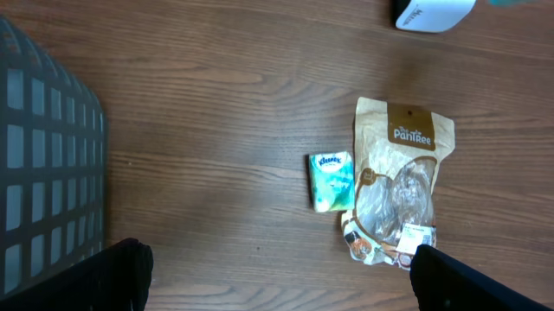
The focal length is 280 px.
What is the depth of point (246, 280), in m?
0.37
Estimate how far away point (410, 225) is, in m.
0.37
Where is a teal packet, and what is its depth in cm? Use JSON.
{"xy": [331, 165], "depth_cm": 36.0}
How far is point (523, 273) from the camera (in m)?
0.43
